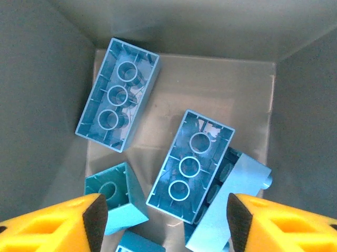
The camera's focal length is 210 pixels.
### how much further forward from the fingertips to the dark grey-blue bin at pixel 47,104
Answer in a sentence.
The gripper's remaining advance to be level with the dark grey-blue bin at pixel 47,104 is 1.0in.

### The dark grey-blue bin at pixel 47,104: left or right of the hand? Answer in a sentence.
Horizontally, the dark grey-blue bin at pixel 47,104 is offset from the gripper to the left.

